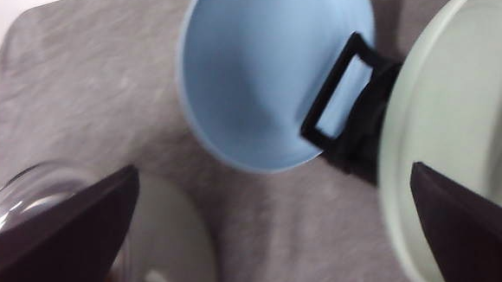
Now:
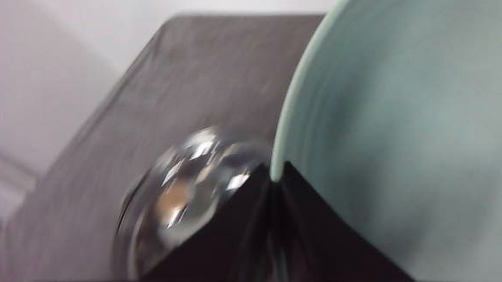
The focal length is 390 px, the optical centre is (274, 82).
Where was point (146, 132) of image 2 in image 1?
[4, 169]
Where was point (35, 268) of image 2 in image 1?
out of view
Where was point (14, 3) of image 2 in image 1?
out of view
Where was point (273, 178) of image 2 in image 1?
on the gripper
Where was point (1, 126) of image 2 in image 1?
out of view
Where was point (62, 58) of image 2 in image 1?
out of view
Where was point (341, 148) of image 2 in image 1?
moved
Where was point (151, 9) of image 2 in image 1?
out of view
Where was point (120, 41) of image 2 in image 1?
out of view
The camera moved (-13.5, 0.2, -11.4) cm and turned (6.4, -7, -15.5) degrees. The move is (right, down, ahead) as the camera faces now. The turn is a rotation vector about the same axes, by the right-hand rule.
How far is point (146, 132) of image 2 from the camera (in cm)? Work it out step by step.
Same point in image 1: (4, 169)
Lens distortion: small
Corrected for the turn = (4, 169) rotated by (-6.4, 7, 15.5) degrees = (47, 141)
Parallax in x = 47 - 146 = -99 px
Pixels from centre = 47 - 274 = -227 px
Depth = (focal length * move right - pixels from centre * move ahead) / parallax = (390 * (-13.5) - (-227) * (-11.4)) / (-99) = (-5265 - 2587.8) / (-99) = -7852.8 / (-99) = 79.3 cm
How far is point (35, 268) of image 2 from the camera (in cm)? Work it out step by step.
Same point in image 1: out of view, so can't triangulate
Depth by eye ~ 69.1 cm
